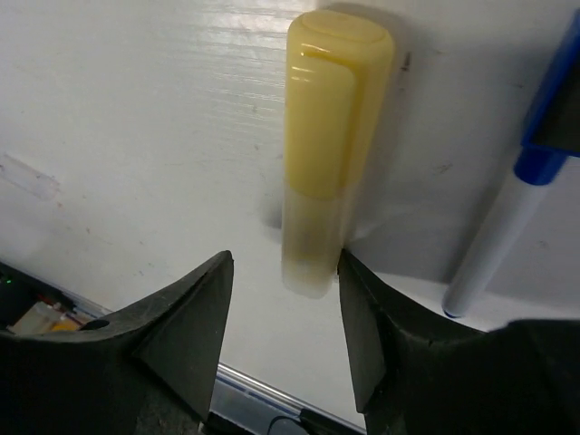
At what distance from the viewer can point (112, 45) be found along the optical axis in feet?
0.381

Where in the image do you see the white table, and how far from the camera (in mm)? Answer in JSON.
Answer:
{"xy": [135, 135], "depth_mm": 148}

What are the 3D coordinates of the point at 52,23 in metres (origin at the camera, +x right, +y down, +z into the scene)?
(-0.083, -0.066, 0.120)

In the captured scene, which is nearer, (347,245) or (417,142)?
(417,142)

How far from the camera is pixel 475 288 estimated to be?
11.8 cm

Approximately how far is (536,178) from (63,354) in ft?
0.304

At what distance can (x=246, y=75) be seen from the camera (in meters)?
0.102

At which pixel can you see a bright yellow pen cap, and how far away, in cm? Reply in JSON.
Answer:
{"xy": [331, 144], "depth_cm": 8.8}

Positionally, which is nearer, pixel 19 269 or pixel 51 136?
pixel 51 136

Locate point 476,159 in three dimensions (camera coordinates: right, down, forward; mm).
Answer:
(46, -14, 91)

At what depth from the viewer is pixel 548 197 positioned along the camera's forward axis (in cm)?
8.9

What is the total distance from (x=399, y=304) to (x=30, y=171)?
249mm

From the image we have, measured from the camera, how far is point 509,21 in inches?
2.63

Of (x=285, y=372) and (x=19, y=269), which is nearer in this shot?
(x=285, y=372)

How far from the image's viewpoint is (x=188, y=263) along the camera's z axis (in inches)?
9.01

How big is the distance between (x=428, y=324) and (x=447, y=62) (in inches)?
2.24

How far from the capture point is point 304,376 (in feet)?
1.012

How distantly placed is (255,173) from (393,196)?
5.1cm

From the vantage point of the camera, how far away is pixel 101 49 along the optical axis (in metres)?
0.119
